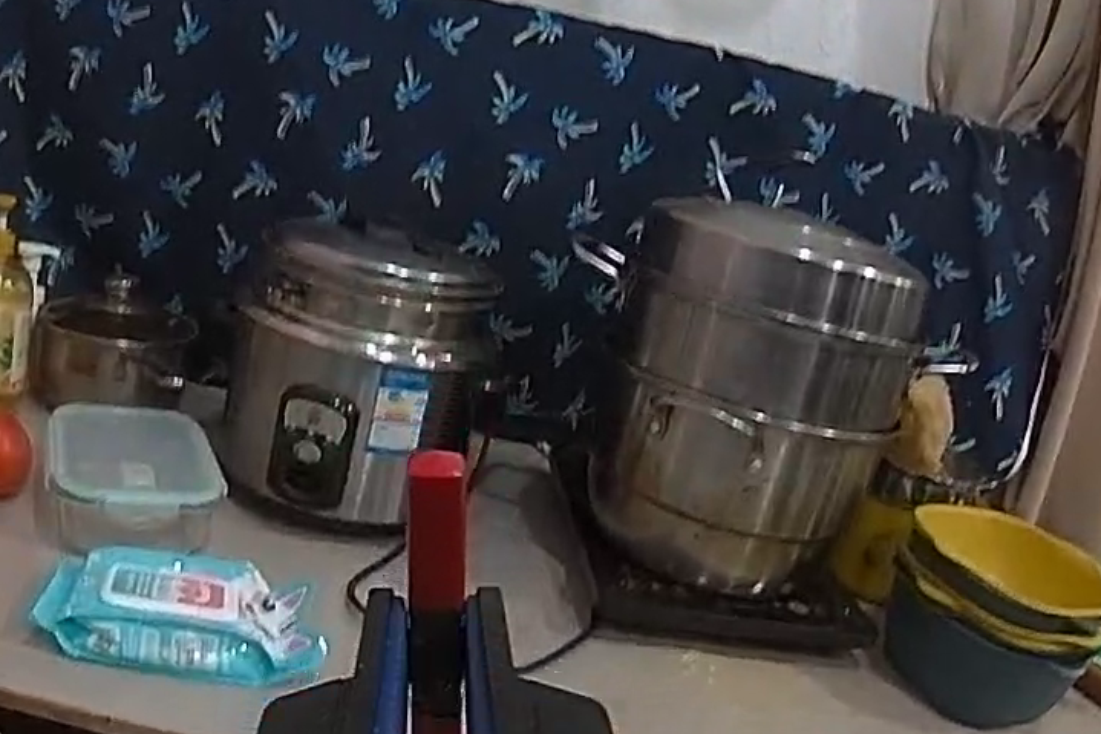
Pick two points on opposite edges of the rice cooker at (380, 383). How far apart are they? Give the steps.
True span ≈ 22.4 cm
Opposite edges: (233, 361), (477, 398)
Span in pixels = sqrt((477 - 233)^2 + (398 - 361)^2) = 247 px
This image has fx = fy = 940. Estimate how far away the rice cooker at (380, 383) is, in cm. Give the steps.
Depth = focal length * true span / span in pixels = 940 * 22.4 / 247 = 85.2 cm
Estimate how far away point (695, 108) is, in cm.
102.6
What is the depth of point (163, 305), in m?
1.057
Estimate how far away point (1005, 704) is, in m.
0.693
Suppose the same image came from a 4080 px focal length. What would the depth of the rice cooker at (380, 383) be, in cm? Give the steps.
Depth = focal length * true span / span in pixels = 4080 * 22.4 / 247 = 370.0 cm
